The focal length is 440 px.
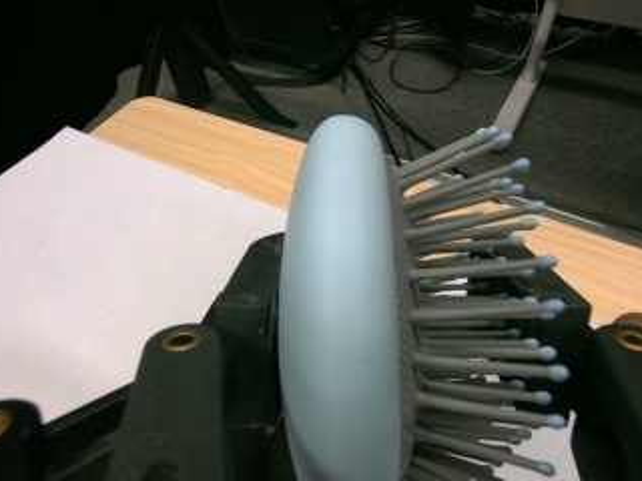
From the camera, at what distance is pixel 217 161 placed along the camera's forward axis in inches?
17.34

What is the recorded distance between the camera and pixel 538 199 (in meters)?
1.18

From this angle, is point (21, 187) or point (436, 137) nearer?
point (21, 187)

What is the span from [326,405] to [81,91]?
4.865 feet

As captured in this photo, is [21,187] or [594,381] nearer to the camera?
[594,381]

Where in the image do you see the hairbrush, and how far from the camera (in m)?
[344, 301], 0.060 m

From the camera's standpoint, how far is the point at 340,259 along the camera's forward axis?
0.06 metres

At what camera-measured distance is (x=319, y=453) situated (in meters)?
0.06

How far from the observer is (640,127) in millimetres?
1313

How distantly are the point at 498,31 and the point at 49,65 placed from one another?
1575mm

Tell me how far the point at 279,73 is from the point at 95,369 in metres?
1.53

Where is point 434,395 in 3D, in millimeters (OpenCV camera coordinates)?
(20, 27, 76)

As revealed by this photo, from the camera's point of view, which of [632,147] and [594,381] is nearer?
[594,381]

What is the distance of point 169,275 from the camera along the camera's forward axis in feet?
1.09

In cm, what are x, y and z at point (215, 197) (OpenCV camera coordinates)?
(-9.0, -3.7, 38.1)

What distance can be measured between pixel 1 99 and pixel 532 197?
1.36 metres

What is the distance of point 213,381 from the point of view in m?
0.06

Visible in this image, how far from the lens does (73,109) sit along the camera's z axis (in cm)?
127.3
